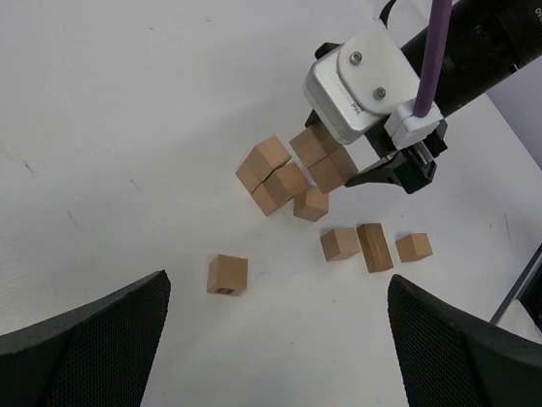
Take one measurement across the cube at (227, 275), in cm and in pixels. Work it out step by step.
Physical span ≈ 3.7 cm
Endpoints: (208, 273), (246, 277)
Apparent span = sqrt((246 - 208)^2 + (277 - 273)^2) = 38 px
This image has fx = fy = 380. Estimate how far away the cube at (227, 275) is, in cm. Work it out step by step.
Distance from the camera = focal length * physical span / apparent span = 380 * 3.7 / 38 = 37.0 cm
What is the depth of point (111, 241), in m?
0.34
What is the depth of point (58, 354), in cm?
8.0
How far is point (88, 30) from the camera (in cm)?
40.4
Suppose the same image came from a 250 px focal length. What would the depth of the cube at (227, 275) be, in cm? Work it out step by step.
Distance from the camera = focal length * physical span / apparent span = 250 * 3.7 / 38 = 24.3 cm
